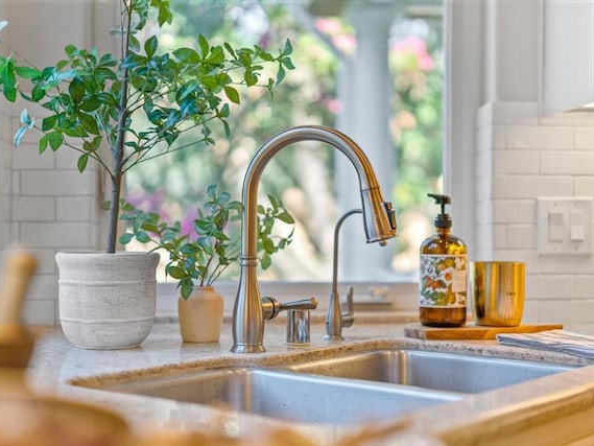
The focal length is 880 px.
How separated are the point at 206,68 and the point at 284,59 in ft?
0.51

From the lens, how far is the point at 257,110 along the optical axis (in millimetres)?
2300

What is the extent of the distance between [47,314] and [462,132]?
1.15m

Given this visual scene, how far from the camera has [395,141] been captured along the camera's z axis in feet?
7.75

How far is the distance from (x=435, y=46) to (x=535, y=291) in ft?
2.30

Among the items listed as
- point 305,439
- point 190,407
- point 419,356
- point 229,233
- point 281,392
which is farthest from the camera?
point 229,233

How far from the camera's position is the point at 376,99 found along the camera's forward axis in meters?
2.36

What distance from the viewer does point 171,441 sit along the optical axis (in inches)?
25.9

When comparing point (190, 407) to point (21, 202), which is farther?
point (21, 202)

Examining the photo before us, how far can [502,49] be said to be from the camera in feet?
7.42

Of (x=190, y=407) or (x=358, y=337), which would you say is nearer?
(x=190, y=407)

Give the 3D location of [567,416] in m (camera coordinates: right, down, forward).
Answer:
(0.36, 0.26, 1.19)

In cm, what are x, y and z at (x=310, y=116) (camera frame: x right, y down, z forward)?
(4, -28, 233)

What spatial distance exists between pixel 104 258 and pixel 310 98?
3.00ft

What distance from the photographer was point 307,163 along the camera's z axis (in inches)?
91.4

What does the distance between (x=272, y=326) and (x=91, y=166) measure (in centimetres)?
58

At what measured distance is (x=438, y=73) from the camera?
2.38 m

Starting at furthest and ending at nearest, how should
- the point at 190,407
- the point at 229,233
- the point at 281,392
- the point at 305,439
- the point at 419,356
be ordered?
the point at 229,233 > the point at 419,356 > the point at 281,392 > the point at 190,407 > the point at 305,439

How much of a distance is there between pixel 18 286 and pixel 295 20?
171 centimetres

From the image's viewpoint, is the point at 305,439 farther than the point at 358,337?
No

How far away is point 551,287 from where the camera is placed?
87.9 inches

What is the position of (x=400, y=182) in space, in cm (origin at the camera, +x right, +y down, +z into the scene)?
(27, -11, 235)

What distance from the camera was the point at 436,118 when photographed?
2377 millimetres
